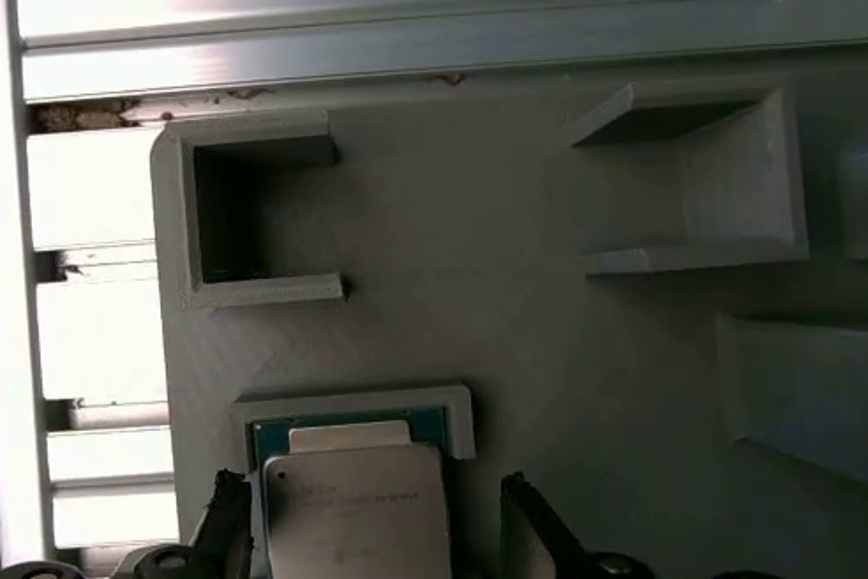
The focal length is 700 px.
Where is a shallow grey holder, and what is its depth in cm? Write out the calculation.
Position in the image: (729, 136)
Edge pixels: (679, 83), (694, 267)
Apparent size = sqrt((694 - 679)**2 + (267 - 83)**2) = 185 px
Physical size ~ 3.7 cm
Distance from the camera = focal length * physical size / apparent size = 700 * 3.7 / 185 = 14.0 cm
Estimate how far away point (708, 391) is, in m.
0.176
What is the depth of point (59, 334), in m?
0.186
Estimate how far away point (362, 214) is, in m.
0.178
